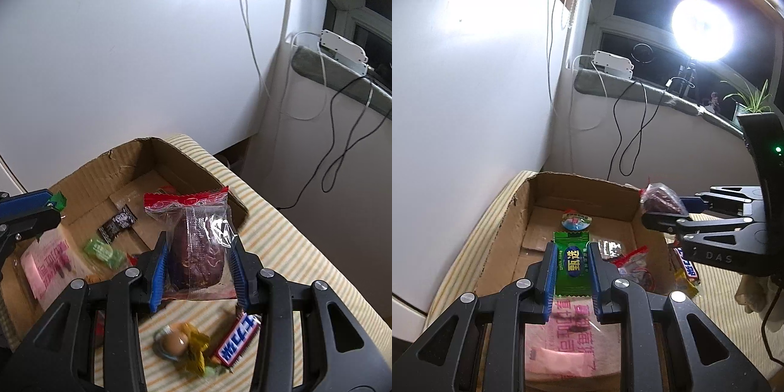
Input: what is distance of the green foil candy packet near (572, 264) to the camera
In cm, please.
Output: approximately 11.2 cm
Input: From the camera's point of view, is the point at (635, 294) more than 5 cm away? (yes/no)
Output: yes
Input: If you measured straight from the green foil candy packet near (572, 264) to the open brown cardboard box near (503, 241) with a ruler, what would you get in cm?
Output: approximately 9.2 cm
